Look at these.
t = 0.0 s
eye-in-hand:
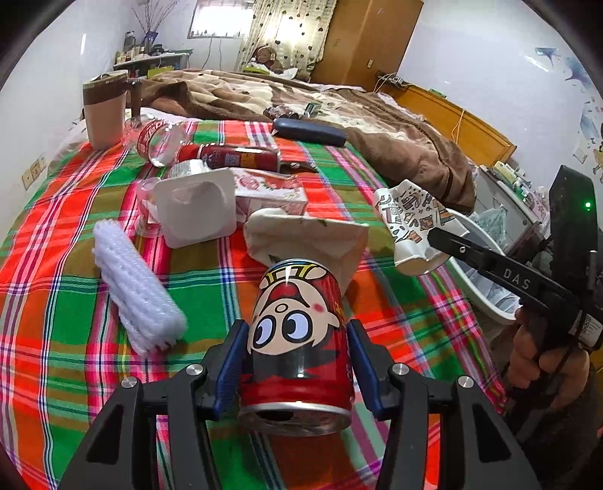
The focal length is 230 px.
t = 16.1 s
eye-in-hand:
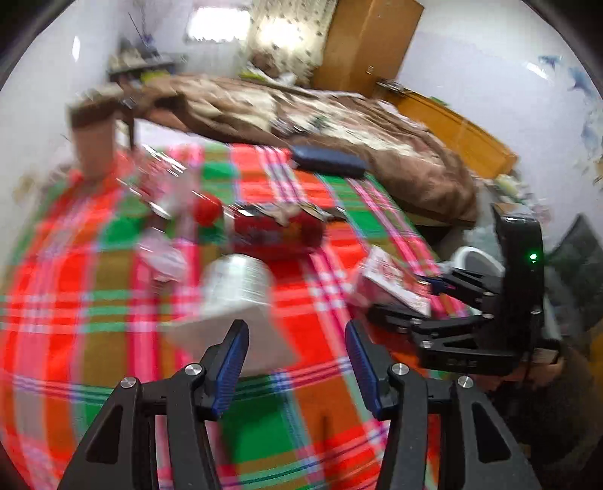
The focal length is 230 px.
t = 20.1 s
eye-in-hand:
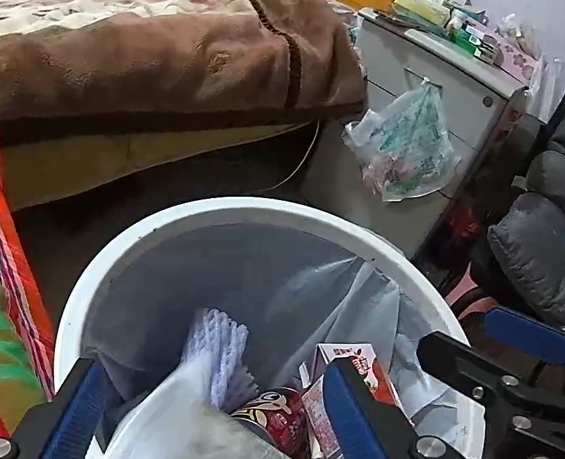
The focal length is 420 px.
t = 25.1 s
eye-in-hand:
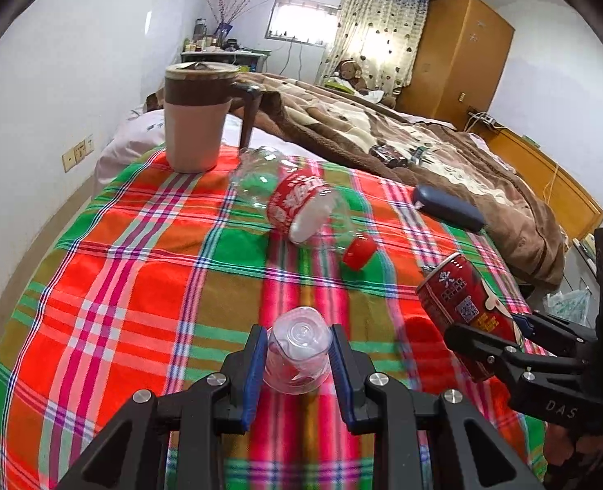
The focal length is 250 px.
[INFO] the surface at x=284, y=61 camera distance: 79 inches
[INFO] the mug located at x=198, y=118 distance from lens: 9 inches
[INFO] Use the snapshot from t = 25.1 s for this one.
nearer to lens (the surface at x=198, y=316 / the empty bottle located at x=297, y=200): the surface at x=198, y=316
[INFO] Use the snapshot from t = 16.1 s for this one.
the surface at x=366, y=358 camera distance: 3 inches
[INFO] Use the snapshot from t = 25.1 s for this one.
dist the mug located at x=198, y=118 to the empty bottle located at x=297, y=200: 6 inches
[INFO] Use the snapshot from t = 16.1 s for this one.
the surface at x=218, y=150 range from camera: 13 inches
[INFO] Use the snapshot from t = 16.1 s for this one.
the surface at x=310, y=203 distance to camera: 12 inches
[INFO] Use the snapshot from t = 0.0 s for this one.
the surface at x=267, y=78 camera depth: 51 inches
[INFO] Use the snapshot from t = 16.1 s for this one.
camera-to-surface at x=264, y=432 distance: 5 inches
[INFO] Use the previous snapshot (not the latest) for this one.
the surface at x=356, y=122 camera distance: 37 inches
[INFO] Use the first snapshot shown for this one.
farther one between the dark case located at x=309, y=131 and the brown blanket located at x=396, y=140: the brown blanket
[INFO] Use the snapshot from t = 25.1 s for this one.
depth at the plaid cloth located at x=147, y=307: 6 inches
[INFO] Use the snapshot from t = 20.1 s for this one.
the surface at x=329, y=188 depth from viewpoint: 44 inches
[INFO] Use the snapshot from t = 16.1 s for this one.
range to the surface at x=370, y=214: 12 inches
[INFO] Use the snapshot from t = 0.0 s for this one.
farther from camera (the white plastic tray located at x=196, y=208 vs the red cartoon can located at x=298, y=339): the white plastic tray
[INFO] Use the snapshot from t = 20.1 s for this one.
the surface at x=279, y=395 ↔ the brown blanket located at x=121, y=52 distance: 21 inches
